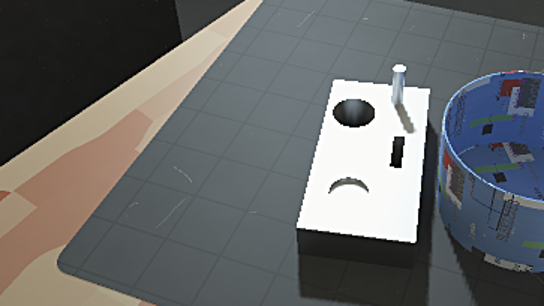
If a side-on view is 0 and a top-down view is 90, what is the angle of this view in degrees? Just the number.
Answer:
45
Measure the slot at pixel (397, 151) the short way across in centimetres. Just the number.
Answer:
1
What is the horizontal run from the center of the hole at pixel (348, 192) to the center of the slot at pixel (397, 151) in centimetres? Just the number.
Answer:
7
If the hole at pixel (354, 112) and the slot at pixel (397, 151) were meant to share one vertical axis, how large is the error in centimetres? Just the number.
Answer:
7
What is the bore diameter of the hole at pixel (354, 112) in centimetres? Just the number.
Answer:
4
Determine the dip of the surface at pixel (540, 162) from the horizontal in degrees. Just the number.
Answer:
0
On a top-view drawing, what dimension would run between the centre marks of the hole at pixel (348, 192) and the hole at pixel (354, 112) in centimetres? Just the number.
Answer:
11
